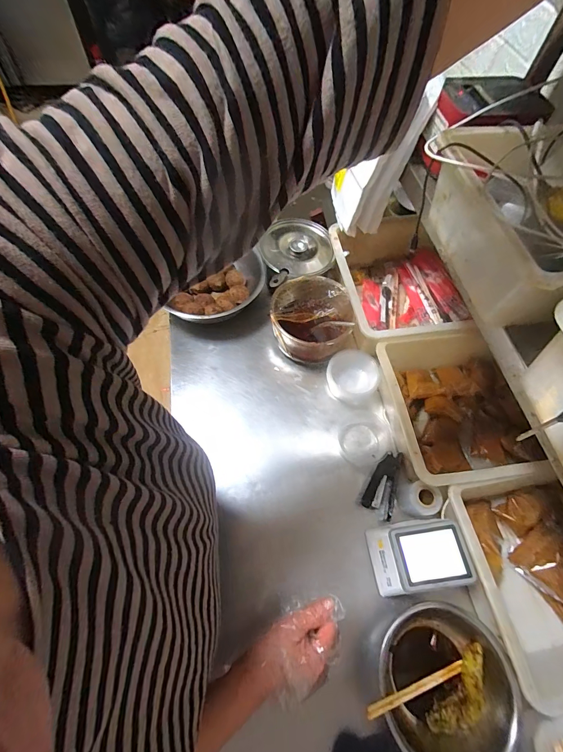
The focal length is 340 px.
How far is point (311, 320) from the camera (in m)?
0.69
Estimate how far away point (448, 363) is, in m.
0.59
